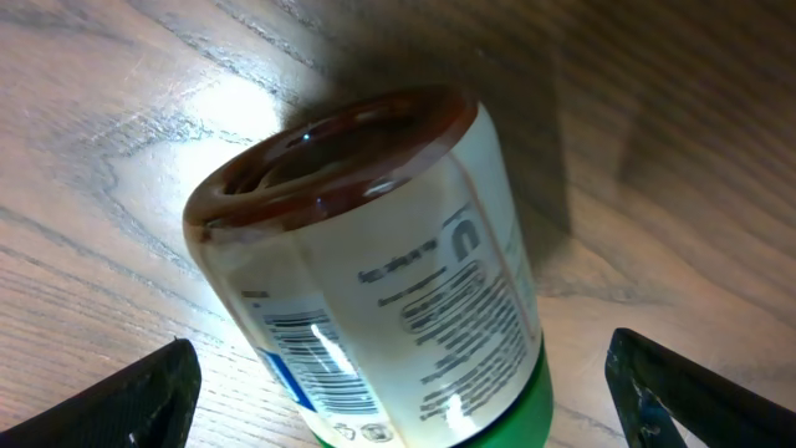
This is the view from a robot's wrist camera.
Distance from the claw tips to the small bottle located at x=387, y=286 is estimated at 3.2 cm.
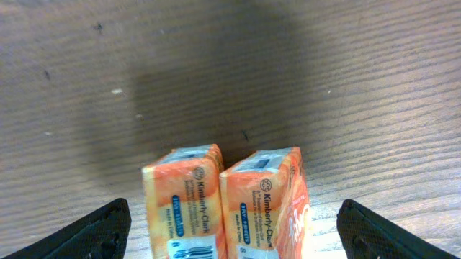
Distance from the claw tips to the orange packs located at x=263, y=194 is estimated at 2.5 cm.
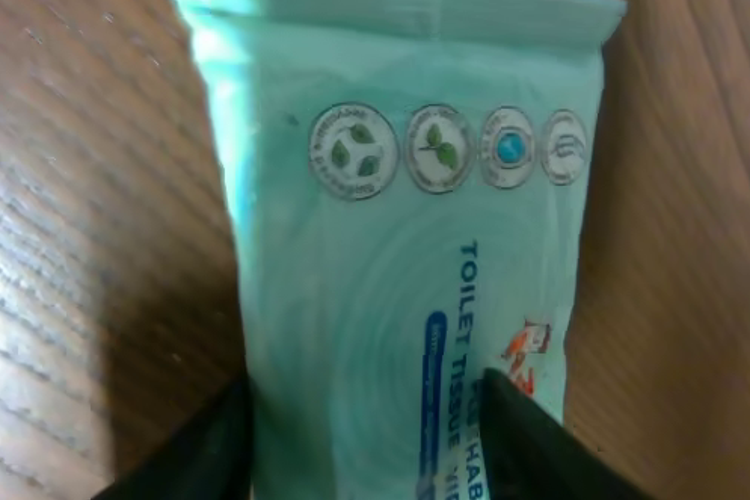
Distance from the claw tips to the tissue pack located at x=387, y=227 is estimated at 4.1 cm.
